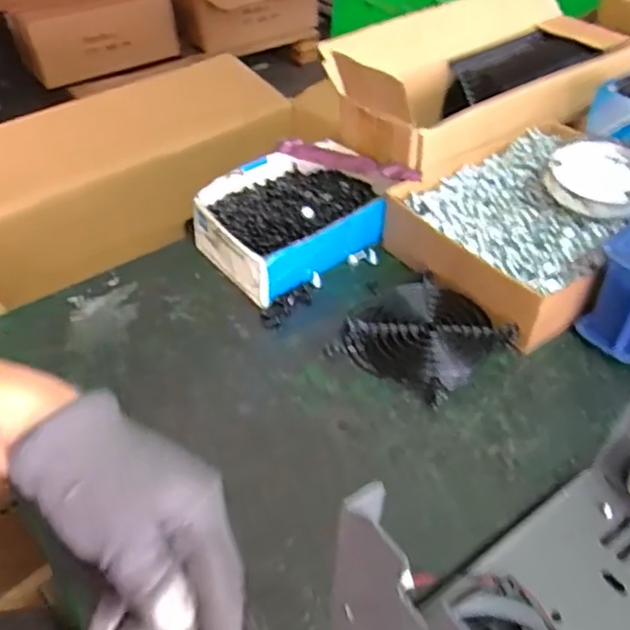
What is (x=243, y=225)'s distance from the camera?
52.2 centimetres

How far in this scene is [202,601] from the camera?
0.281 metres

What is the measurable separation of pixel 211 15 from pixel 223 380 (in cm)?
217.5

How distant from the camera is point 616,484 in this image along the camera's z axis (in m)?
0.376

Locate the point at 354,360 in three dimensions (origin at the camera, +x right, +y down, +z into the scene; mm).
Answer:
(28, 33, 464)

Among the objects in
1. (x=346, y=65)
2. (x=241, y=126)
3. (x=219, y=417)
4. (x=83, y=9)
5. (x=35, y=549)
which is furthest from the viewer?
(x=83, y=9)

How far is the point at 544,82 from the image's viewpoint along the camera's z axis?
57.8 cm

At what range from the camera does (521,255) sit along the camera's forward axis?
1.628 feet

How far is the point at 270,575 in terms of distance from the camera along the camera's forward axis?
0.352m

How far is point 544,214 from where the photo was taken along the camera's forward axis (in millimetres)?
537

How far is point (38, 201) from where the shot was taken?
84.3 cm

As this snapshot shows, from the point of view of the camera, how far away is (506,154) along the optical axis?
570mm

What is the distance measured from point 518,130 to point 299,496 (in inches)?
15.02

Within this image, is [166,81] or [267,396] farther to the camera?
[166,81]

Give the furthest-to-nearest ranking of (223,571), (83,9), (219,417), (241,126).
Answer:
(83,9) → (241,126) → (219,417) → (223,571)

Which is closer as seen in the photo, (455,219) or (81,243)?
(455,219)

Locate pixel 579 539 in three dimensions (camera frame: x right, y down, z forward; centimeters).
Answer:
(14.3, 12.2, 35.2)

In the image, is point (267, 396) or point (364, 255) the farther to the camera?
point (364, 255)

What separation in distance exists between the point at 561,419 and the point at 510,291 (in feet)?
0.300

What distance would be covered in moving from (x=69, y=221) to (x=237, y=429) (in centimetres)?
61.2

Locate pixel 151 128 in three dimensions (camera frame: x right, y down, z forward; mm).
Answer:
(-239, -273, 921)

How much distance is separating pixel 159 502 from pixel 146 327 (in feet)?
0.723

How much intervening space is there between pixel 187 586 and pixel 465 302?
0.928 feet
